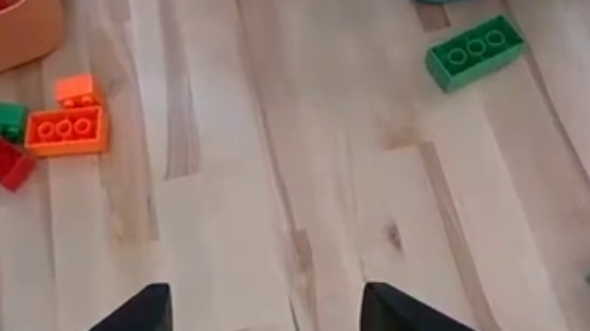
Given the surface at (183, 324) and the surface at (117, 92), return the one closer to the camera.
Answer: The nearer to the camera, of the surface at (183, 324) and the surface at (117, 92), is the surface at (183, 324).
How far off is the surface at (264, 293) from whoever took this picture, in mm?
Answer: Relative to the camera, the surface at (264, 293) sits at a depth of 405 mm.
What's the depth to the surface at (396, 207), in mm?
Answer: The distance from the camera to the surface at (396, 207) is 428 mm.
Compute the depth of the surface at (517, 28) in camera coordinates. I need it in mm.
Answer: From the viewpoint of this photo, the surface at (517, 28) is 485 mm away.
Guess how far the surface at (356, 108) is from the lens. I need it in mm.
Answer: Measured from the camera, the surface at (356, 108) is 464 mm away.
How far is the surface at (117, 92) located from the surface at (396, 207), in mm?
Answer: distance from the surface at (117, 92) to the surface at (396, 207) is roughly 254 mm
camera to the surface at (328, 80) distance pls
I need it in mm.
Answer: The surface at (328, 80) has a depth from the camera of 476 mm.
